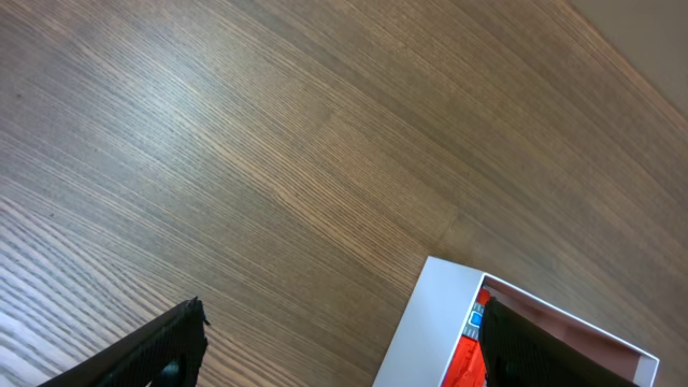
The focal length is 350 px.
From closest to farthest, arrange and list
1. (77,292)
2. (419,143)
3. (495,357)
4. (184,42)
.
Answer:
(495,357), (77,292), (184,42), (419,143)

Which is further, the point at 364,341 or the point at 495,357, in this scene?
the point at 364,341

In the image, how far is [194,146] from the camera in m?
0.304

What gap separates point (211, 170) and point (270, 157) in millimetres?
53

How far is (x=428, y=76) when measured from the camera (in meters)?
0.359

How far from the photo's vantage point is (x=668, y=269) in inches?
16.53

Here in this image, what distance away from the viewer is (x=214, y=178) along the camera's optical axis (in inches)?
12.08

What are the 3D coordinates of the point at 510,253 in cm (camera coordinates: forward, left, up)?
(37.1, -17.6, -6.3)

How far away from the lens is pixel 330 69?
33.6cm

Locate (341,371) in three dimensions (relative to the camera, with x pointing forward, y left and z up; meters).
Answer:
(0.324, 0.004, -0.165)

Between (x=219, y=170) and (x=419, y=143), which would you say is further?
(x=419, y=143)

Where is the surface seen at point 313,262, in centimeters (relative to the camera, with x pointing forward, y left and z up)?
(32.3, 2.9, -6.3)

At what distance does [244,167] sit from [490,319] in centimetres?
26.4

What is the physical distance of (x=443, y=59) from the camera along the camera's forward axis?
1.197ft

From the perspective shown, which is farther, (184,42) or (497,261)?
(497,261)

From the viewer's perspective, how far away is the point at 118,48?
0.295m

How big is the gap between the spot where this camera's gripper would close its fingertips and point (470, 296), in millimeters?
203

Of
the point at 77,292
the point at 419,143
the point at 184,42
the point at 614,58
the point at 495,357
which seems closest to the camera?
the point at 495,357

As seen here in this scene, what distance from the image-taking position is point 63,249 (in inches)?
10.93

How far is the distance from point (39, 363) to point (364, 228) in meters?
0.285

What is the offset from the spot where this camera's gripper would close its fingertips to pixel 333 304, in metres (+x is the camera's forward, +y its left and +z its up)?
(0.230, 0.010, -0.069)

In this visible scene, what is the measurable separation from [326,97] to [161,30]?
6.09 inches

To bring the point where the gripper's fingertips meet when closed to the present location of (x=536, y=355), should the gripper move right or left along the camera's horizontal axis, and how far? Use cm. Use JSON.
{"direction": "right", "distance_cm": 3.9}

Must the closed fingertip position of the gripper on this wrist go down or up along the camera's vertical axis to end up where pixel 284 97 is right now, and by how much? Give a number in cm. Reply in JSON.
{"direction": "up", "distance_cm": 12.4}

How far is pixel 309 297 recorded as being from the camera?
32.0 cm

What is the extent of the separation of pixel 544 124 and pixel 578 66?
0.289ft

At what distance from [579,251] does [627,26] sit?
0.930ft
